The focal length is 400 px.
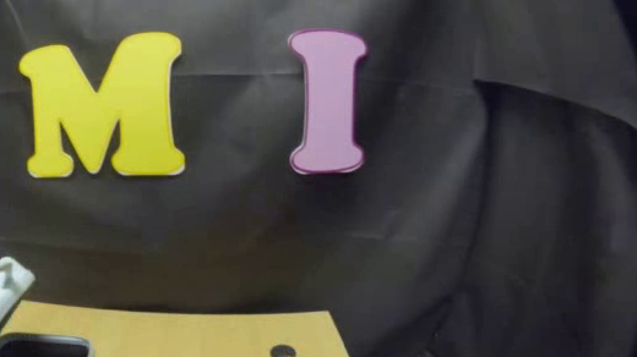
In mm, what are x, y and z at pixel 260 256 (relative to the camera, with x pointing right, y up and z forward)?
(-127, -196, 882)

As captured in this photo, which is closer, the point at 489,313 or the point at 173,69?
the point at 173,69

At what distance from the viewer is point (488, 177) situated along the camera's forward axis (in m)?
1.039

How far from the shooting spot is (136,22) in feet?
2.376

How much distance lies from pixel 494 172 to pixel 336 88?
508 mm

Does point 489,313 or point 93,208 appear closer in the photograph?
point 93,208

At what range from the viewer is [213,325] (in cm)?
85.2

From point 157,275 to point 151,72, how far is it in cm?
51.5

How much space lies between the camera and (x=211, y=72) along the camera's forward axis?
2.539 feet

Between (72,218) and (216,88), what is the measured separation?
451 millimetres

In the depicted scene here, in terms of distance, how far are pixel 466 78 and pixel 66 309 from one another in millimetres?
1200

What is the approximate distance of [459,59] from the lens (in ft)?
3.080

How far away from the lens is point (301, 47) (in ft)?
2.640

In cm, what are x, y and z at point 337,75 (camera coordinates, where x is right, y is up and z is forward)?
(5.2, 24.6, 83.3)

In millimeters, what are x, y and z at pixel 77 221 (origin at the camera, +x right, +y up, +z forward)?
(-522, -98, 764)

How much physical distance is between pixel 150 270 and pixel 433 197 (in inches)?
27.69

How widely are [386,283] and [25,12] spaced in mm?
1140

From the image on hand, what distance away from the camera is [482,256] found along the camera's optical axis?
104.3 cm

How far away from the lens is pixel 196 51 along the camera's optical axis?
76.0 centimetres

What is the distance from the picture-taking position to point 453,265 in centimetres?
104.7
